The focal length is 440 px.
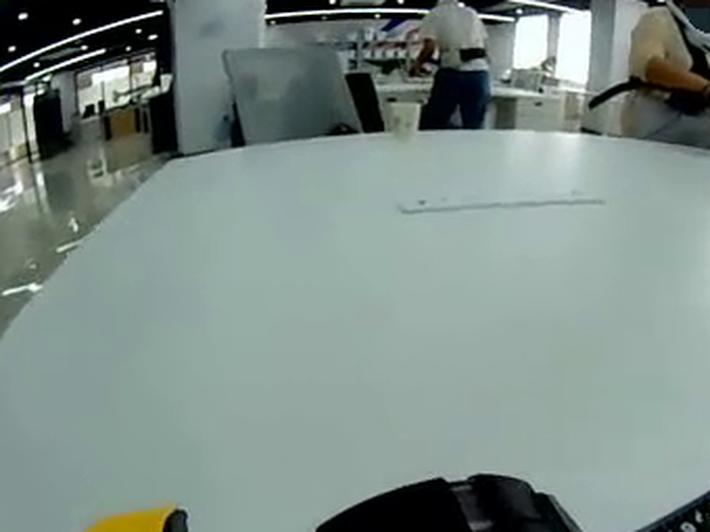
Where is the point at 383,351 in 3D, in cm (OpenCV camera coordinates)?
(1.8, 5.7, 29.1)

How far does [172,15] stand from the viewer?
3309 mm

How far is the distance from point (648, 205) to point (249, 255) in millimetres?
559

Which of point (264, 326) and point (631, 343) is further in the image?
point (264, 326)

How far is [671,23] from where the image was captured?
3.526 feet

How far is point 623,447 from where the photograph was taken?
0.189 metres

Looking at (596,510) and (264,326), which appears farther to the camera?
(264,326)

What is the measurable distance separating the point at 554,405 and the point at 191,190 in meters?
0.682

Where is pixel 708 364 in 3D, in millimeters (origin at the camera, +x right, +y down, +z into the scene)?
(248, 66, 234)

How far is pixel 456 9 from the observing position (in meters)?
2.388

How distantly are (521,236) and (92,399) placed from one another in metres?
0.433

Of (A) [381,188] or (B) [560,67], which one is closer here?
(A) [381,188]

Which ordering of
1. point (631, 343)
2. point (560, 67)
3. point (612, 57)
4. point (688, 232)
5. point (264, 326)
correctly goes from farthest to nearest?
point (560, 67), point (612, 57), point (688, 232), point (264, 326), point (631, 343)

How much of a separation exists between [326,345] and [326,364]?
0.80 inches

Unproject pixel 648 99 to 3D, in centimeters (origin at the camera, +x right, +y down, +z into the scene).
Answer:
(97.4, -62.4, 121.6)

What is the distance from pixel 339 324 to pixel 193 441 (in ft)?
0.458

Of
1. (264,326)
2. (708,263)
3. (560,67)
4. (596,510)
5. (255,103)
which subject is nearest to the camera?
(596,510)

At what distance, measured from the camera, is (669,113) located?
3.844ft

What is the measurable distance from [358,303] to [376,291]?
0.081 ft

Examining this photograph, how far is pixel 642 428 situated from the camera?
19.8 cm

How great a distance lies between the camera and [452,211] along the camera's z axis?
53.6 cm

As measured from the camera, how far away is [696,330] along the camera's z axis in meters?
0.273

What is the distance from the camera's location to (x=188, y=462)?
0.216 meters
